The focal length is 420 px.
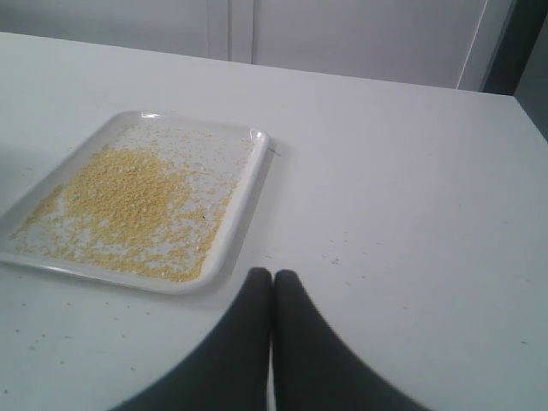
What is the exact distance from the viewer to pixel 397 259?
0.359 m

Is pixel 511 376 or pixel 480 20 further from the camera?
pixel 480 20

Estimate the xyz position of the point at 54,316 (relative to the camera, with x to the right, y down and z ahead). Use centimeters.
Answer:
(-15.6, 9.2, 30.4)

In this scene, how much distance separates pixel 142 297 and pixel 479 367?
24.1 cm

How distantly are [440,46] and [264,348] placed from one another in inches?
32.21

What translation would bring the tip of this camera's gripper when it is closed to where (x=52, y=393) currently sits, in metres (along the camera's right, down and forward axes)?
(-0.136, 0.092, 0.140)

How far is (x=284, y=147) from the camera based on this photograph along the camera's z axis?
49.8 cm

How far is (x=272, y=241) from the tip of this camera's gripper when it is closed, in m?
0.253

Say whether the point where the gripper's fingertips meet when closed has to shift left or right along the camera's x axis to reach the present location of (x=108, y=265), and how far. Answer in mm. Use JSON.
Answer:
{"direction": "left", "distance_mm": 135}

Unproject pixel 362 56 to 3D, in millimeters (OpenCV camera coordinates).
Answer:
(172, -250, 818)

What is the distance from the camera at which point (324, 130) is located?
20.99 inches

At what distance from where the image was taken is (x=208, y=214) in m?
0.396

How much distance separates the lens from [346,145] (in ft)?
1.662

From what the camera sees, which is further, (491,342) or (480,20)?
(480,20)

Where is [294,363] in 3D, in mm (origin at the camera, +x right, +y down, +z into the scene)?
(4, 32, 77)

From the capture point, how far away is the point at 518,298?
33.1 centimetres

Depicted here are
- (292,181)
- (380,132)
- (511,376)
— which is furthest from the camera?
(380,132)

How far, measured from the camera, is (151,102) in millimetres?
573

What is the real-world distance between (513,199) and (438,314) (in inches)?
7.25

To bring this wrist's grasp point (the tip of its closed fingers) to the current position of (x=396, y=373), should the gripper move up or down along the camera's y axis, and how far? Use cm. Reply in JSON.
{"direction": "down", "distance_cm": 8.9}

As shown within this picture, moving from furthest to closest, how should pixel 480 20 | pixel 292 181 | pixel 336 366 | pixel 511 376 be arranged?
pixel 480 20
pixel 292 181
pixel 511 376
pixel 336 366

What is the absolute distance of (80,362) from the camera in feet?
0.908

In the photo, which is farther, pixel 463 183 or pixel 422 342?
pixel 463 183

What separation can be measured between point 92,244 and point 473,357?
305 mm

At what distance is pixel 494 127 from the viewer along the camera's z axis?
55.4cm

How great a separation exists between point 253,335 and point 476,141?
0.514 m
